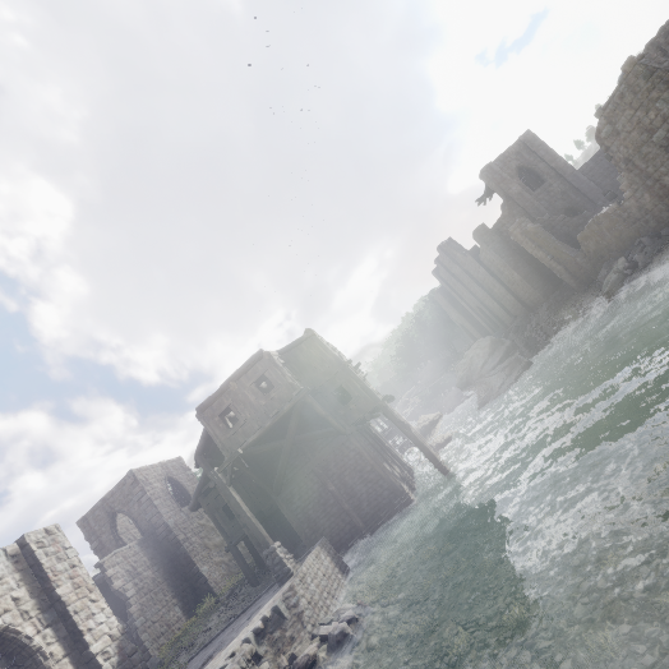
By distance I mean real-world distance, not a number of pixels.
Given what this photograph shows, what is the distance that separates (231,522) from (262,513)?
2042mm

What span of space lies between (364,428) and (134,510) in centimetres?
1858

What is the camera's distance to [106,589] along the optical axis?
90.4 ft

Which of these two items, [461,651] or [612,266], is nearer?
[461,651]

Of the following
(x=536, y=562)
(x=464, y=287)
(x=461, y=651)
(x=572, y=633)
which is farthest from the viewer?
(x=464, y=287)

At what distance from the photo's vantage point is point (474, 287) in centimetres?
4882

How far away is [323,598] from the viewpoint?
12930 millimetres

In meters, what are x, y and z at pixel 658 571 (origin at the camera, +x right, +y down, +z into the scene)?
(4.23, 3.10, 5.10)

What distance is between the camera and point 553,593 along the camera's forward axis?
20.5 feet

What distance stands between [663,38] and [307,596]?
34672 millimetres

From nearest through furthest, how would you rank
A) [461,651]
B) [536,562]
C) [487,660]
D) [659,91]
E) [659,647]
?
[659,647]
[487,660]
[461,651]
[536,562]
[659,91]

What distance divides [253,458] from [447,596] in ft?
47.8

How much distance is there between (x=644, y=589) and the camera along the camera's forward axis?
505 centimetres

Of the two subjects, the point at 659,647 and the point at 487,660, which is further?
the point at 487,660

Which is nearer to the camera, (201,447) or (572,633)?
(572,633)

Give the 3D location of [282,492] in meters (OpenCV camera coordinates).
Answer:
(-2.59, 8.08, 20.89)

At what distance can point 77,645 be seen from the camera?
12.3m

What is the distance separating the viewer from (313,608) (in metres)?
12.1

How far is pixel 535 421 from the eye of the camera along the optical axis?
15.8 metres

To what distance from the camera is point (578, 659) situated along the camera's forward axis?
4854 millimetres

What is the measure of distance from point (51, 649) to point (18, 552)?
3.08 meters

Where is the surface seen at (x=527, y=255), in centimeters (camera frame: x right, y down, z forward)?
(1748, -703, 3611)

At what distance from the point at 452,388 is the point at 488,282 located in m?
18.8
